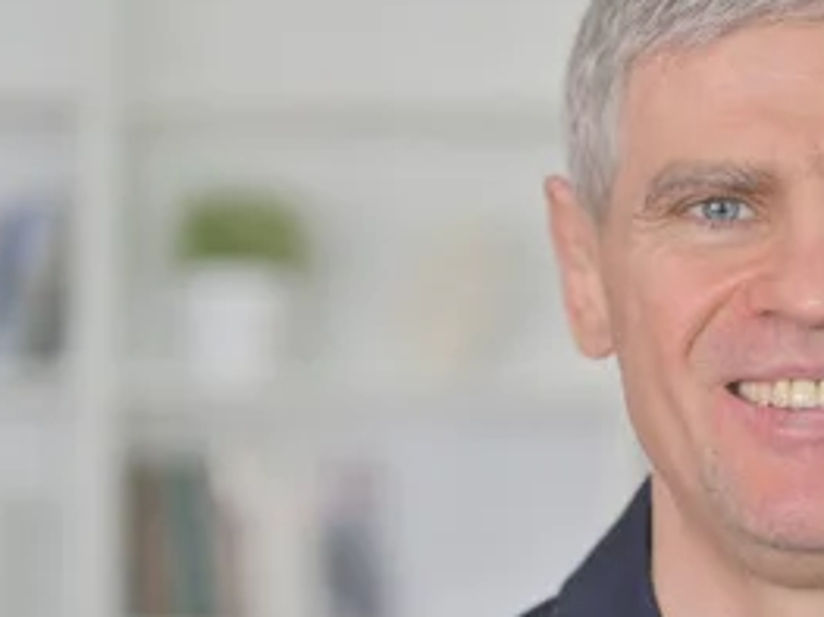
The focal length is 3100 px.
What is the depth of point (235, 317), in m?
4.18
